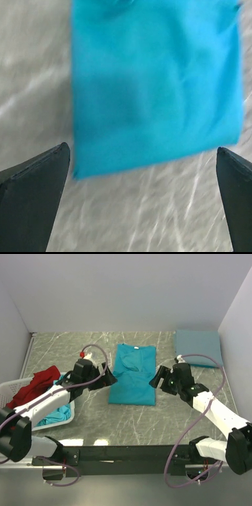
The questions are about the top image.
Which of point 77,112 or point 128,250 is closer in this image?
point 77,112

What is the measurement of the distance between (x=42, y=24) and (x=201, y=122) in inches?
7.69

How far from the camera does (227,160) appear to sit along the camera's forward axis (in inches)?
4.85

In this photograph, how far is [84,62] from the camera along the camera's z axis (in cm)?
22.5

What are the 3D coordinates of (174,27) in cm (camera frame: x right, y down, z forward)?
(5.0, -10.3, 26.0)

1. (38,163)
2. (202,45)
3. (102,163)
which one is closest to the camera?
(38,163)

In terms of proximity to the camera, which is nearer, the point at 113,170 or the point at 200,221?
the point at 113,170

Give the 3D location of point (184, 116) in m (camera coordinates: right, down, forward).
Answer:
(0.066, -0.010, 0.283)

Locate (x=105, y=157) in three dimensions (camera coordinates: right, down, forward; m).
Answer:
(-0.020, 0.031, 0.250)

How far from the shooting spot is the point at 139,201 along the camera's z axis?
30.0 cm

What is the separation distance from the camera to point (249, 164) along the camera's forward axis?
0.356 ft

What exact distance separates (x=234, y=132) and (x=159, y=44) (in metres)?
0.162

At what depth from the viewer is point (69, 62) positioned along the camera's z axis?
9.45 inches

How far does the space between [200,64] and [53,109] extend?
6.64 inches

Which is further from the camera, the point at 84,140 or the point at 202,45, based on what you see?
the point at 202,45

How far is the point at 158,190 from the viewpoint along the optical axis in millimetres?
311

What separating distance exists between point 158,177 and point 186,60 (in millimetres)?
141

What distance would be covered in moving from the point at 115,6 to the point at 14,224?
200mm

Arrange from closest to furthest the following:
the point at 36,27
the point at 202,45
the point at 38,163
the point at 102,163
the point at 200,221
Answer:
the point at 38,163 < the point at 36,27 < the point at 102,163 < the point at 202,45 < the point at 200,221

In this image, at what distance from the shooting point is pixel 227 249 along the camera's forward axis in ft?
1.310

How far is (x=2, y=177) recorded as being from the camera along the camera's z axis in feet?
0.326

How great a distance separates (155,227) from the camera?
318 mm
